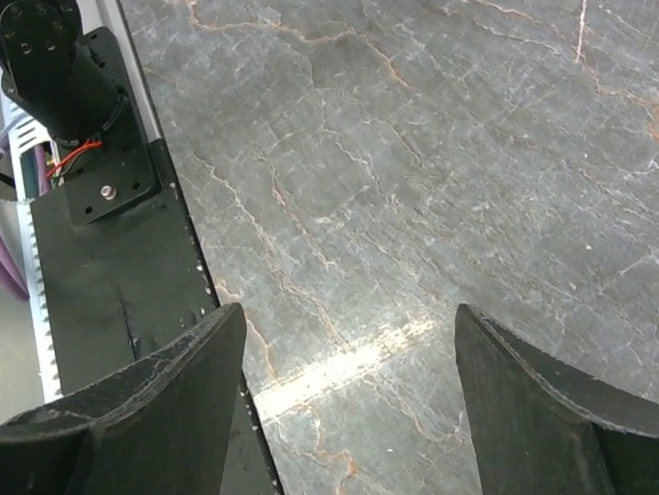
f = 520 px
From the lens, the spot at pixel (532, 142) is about 333 mm away.
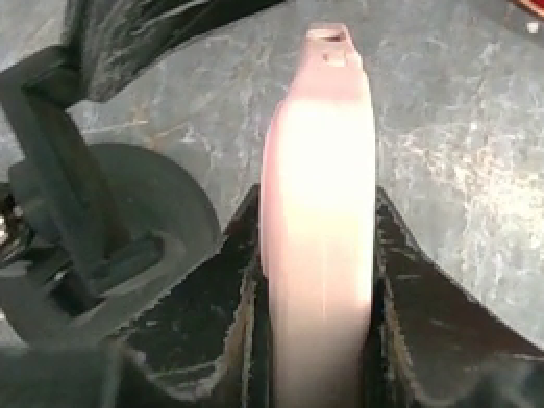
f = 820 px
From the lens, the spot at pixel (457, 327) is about 85 mm away.
